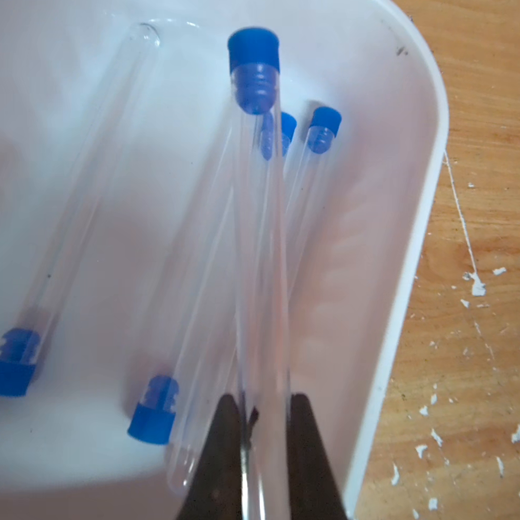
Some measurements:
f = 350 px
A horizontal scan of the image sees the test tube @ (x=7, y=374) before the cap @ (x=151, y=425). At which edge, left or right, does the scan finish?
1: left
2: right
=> 2
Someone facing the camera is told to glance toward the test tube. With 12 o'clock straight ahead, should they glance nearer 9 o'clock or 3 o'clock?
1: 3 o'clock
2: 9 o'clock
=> 1
